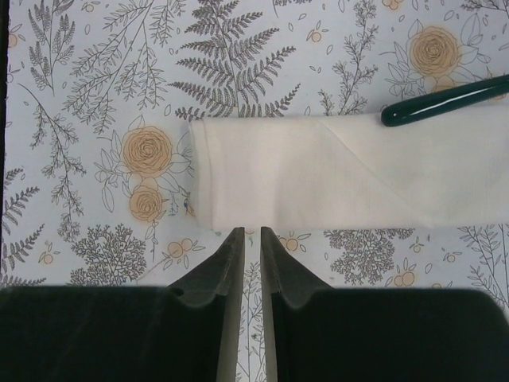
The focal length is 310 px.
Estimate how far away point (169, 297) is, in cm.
4.2
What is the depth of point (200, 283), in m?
0.081
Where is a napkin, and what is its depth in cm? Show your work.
Position in the image: (334, 170)
Opposite edges: (348, 116), (355, 228)
Apparent size = sqrt((355 - 348)^2 + (228 - 116)^2) = 112 px
Real size ≈ 8.2 cm
Distance = focal length * real size / apparent size = 310 * 8.2 / 112 = 22.7 cm
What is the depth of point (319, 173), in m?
0.226
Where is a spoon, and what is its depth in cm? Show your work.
Position in the image: (445, 97)
Opposite edges: (442, 90), (448, 111)
Apparent size = sqrt((448 - 442)^2 + (111 - 90)^2) = 22 px
Real size ≈ 1.5 cm
Distance = focal length * real size / apparent size = 310 * 1.5 / 22 = 21.1 cm
